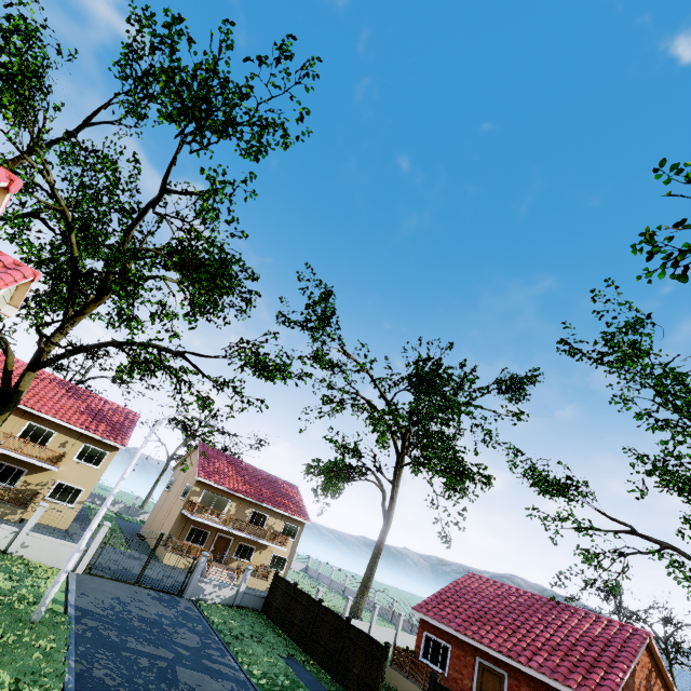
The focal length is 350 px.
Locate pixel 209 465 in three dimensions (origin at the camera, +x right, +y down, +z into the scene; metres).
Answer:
(-13.58, 12.06, 34.62)

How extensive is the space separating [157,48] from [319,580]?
61.8m

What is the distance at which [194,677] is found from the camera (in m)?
12.9

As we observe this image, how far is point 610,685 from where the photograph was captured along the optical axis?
14812 millimetres

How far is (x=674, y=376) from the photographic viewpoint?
758 centimetres

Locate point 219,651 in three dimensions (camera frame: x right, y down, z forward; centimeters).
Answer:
(-581, 1413, 1595)

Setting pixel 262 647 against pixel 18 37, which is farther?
pixel 262 647

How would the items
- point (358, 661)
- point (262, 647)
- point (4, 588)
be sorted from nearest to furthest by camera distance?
point (4, 588), point (358, 661), point (262, 647)

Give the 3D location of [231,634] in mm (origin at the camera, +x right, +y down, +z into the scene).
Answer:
(-6017, 15256, 18250)

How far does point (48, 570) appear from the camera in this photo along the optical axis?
57.4ft

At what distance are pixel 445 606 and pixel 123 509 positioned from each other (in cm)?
4076

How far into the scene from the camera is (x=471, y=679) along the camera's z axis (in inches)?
720

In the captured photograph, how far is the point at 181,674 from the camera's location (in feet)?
42.0

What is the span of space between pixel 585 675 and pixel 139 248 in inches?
1151

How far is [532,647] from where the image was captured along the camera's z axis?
17.5m

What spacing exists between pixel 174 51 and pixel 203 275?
7.04 m

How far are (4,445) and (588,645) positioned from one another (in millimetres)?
36531

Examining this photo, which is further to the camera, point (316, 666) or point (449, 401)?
point (449, 401)

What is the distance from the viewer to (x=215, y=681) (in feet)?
43.3

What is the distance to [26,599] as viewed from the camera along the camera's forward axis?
13.5 metres

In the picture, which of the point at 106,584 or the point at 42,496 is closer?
the point at 106,584

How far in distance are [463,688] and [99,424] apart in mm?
31427

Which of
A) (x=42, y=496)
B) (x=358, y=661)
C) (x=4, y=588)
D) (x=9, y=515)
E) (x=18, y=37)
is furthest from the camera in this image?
(x=42, y=496)
